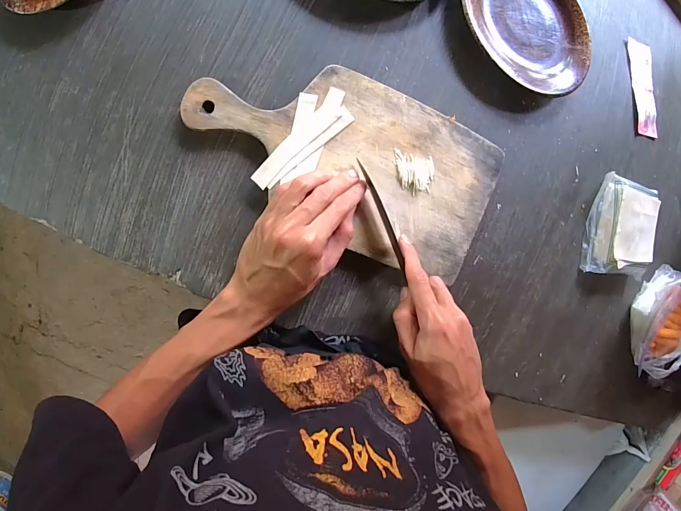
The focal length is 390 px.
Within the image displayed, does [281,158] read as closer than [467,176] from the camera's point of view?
Yes

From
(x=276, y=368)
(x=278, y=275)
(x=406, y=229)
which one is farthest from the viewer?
(x=406, y=229)

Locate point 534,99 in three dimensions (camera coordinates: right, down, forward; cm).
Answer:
(23.6, -18.2, 39.0)

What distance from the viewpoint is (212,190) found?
0.350 m

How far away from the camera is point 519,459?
2.043ft

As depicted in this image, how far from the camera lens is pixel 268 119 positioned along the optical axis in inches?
13.11

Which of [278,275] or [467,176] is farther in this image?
[467,176]

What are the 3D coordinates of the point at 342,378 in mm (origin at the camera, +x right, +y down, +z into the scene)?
(3, 102, 309)

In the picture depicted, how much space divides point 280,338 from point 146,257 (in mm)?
161

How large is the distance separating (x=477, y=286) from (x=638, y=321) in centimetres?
34.5

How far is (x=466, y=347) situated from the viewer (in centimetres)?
34.0

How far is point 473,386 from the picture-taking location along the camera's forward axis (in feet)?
1.121

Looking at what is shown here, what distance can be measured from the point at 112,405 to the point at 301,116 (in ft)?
1.105

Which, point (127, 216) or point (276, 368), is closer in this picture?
point (276, 368)

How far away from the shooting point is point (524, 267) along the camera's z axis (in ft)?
1.439

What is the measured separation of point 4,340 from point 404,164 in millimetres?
1881

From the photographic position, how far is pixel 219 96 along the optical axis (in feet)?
1.055

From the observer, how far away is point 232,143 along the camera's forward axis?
0.348m

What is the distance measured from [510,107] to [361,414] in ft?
1.173

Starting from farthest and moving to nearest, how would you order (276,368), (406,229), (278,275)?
(406,229) → (278,275) → (276,368)

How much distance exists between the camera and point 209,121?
0.323 m

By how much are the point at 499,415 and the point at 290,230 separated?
1.696ft

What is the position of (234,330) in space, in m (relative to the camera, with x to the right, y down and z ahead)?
(-0.096, 0.069, 0.339)
